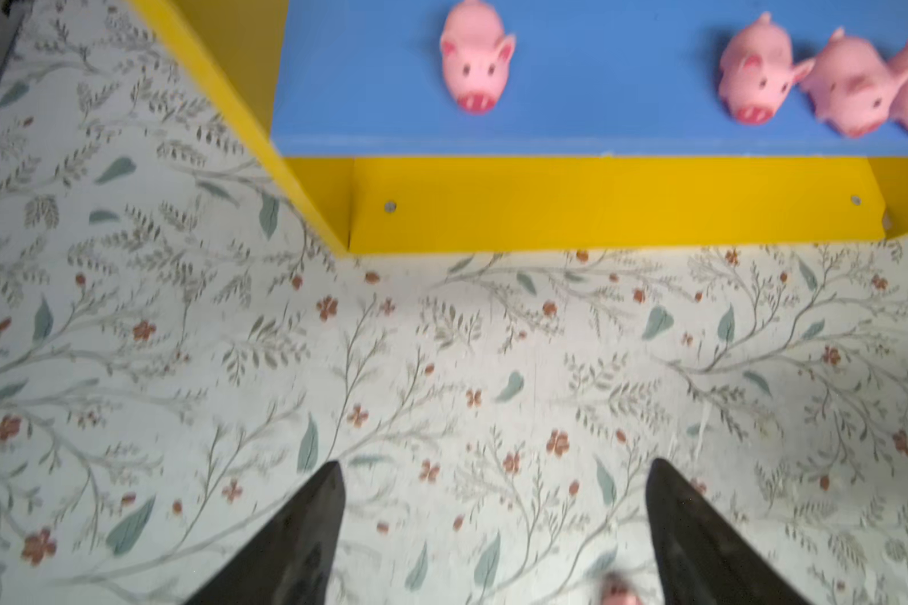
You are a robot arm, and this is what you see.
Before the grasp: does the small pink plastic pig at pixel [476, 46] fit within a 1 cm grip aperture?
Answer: No.
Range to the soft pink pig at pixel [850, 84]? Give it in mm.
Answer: 193 mm.
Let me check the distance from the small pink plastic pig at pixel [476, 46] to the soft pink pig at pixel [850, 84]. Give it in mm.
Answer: 188 mm.
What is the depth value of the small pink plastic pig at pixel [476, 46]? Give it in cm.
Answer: 17.2 cm.
